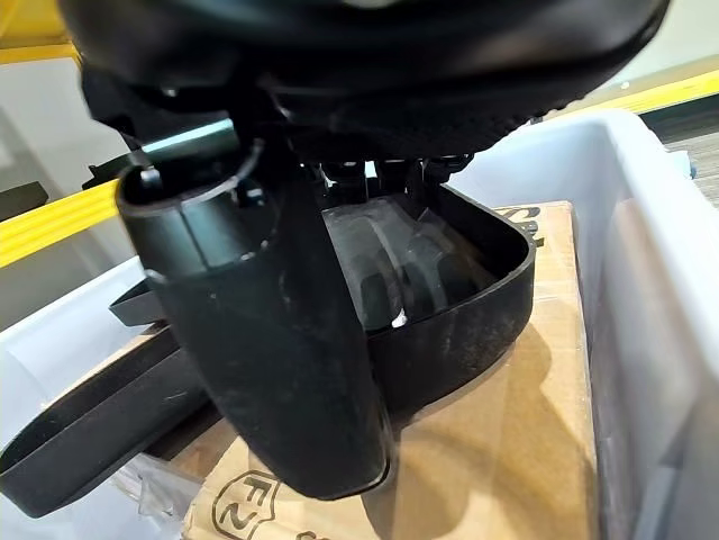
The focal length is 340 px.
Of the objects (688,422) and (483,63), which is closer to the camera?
(483,63)

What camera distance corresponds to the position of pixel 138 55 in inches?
1.83

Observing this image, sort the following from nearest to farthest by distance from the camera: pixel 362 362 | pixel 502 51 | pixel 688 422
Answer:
1. pixel 502 51
2. pixel 362 362
3. pixel 688 422

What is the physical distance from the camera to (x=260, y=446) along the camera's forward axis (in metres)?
0.081

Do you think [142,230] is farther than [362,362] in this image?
No

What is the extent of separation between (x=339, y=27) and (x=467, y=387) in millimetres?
103

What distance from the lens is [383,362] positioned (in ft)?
0.319

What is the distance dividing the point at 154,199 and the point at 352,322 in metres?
0.044

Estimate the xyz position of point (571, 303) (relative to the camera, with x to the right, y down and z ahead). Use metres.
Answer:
(0.086, 0.009, 0.137)

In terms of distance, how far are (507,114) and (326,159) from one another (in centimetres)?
3.5

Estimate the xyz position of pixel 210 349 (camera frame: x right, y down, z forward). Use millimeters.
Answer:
(-28, 13, 65)

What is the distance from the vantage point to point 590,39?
0.150ft

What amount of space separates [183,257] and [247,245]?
0.010 metres

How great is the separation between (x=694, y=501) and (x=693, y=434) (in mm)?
21

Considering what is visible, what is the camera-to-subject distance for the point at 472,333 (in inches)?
3.96

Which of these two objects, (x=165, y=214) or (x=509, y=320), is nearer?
(x=165, y=214)

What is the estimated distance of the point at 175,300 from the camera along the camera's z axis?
0.193 feet

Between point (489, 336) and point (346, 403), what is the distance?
5.0cm

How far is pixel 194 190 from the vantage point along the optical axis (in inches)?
2.19

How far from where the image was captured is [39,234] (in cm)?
46.4

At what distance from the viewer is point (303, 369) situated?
7.0 cm

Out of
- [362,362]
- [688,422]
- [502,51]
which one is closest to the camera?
[502,51]

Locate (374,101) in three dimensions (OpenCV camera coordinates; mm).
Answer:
(3, -30, 56)
